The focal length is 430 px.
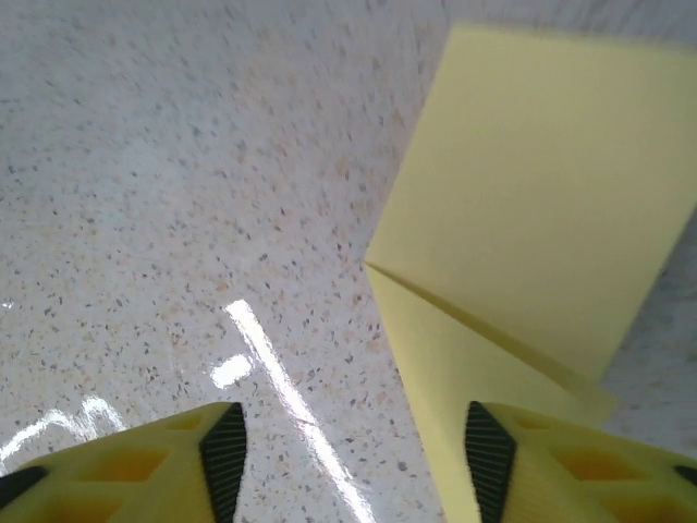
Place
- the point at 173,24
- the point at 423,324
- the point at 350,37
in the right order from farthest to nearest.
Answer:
the point at 173,24, the point at 350,37, the point at 423,324

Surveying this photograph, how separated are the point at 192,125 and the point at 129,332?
0.350 ft

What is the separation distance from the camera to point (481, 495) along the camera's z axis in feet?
0.296

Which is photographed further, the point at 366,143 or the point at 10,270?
the point at 10,270

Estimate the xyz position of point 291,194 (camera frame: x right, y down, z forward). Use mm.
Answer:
(-26, -32, 190)

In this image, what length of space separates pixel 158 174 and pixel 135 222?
2.7 cm

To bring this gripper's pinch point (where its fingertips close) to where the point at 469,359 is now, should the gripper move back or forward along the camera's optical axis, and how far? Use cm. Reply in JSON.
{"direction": "forward", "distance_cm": 5.9}

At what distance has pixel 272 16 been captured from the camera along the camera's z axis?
7.89 inches

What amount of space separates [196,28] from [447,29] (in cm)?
12.5

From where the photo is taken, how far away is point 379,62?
183 mm

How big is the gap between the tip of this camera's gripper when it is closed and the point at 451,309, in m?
0.080

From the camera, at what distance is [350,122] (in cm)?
18.5

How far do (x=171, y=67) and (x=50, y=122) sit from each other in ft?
0.270

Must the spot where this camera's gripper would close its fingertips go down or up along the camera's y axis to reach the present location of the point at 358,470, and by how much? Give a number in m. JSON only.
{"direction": "down", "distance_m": 0.048}

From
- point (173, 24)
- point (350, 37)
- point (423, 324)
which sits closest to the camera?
point (423, 324)

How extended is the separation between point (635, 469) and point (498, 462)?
0.075 ft

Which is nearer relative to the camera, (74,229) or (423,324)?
(423,324)

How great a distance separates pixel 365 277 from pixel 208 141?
0.337 feet

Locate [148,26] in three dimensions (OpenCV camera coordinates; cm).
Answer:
(-10.6, -12.6, 22.2)

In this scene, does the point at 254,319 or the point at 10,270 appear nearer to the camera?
the point at 254,319

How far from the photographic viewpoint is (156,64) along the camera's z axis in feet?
0.715

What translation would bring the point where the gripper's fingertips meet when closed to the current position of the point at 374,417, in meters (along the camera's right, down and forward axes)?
(0.008, 0.027, 0.079)

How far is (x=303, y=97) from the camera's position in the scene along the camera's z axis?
0.192 meters

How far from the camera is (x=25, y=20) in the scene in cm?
24.8

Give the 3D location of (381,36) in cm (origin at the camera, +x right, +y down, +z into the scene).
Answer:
(1.4, -10.0, 18.4)

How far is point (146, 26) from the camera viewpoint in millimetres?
222

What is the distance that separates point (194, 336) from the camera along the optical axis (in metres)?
0.199
